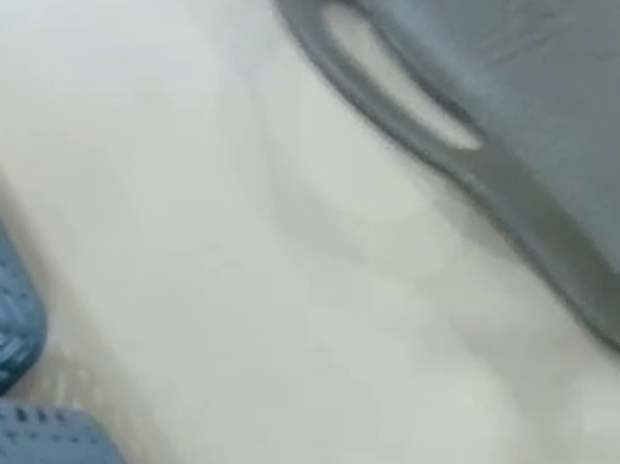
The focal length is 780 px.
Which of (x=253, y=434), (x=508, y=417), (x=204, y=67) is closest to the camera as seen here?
(x=508, y=417)

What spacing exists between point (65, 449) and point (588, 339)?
0.573ft

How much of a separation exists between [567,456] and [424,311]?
0.07 meters

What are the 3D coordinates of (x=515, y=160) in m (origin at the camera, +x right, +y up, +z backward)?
(0.067, 0.025, -0.253)

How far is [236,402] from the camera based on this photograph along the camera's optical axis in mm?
270

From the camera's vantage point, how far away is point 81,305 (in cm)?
29.7

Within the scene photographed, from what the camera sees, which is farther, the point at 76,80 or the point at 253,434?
the point at 76,80

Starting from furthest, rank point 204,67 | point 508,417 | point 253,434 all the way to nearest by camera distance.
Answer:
point 204,67, point 253,434, point 508,417

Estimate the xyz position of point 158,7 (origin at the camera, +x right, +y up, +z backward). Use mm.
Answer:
(-63, 94, -316)

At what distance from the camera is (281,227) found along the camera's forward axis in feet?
0.91

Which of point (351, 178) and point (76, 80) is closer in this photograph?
point (351, 178)

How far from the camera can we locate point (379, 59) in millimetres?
277

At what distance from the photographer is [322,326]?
0.27 meters

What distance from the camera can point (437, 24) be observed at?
0.27 meters

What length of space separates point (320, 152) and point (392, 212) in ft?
0.11

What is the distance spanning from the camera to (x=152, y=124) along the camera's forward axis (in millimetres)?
304

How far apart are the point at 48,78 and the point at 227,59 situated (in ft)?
0.28

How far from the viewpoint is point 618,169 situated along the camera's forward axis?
0.24m

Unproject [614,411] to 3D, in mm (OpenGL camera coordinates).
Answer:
(97, -56, -232)

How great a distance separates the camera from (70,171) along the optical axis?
0.31m

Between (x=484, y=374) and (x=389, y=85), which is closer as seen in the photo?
(x=484, y=374)

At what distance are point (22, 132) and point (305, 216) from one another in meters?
0.14

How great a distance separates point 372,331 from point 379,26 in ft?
0.36
